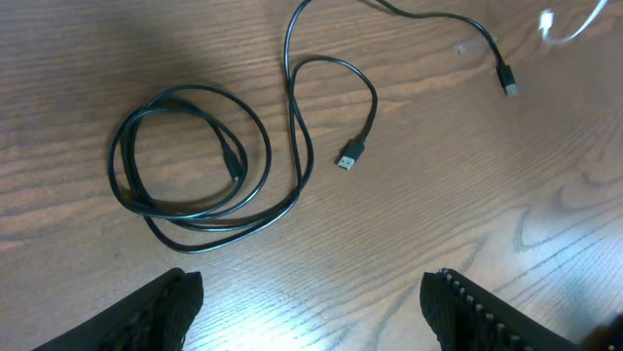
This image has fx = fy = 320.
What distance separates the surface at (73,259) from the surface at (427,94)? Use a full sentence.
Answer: A straight line from the surface at (73,259) to the surface at (427,94) would be 380 mm long.
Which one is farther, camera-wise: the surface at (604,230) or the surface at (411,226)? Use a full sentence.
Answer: Of the two, the surface at (604,230) and the surface at (411,226), the farther is the surface at (604,230).
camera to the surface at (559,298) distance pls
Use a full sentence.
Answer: In camera coordinates, the surface at (559,298) has a depth of 400 mm.
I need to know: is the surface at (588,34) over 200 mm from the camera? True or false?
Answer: True
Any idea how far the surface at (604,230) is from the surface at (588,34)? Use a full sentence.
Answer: The straight-line distance between the surface at (604,230) and the surface at (588,34) is 315 mm.
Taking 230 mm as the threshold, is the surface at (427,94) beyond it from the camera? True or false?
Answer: True
